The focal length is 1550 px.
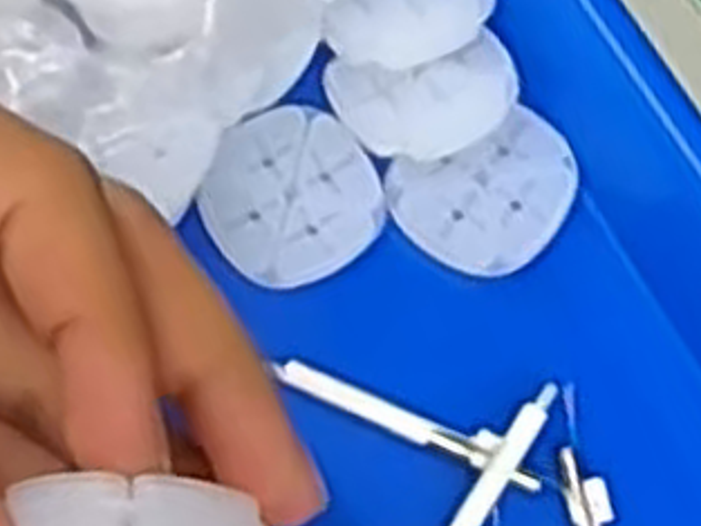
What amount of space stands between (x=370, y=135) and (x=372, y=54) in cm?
1.7

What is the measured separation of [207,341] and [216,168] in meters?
0.09

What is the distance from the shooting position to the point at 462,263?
32.1 cm

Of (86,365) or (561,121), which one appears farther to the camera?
(561,121)

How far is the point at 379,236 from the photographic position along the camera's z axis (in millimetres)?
321

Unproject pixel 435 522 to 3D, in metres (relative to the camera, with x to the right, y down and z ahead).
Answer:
(0.016, 0.050, 0.303)

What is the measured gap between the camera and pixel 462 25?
323 mm

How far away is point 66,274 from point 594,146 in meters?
0.15

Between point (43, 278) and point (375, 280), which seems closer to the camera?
point (43, 278)

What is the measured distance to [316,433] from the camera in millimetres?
308

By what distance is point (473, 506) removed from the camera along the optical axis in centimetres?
30.3

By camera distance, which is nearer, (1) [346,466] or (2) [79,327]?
(2) [79,327]

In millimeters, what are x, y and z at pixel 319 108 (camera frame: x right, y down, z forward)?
(-7, -32, 324)

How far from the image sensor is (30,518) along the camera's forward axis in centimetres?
20.4

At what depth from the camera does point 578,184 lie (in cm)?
32.6

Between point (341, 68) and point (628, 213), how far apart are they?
66 mm

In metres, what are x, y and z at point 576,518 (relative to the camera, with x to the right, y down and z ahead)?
(0.044, 0.049, 0.306)

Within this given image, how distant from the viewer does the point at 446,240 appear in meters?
0.32

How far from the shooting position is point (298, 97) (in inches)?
12.69

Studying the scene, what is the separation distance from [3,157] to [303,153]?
0.12 meters

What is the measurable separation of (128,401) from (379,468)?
4.34 inches
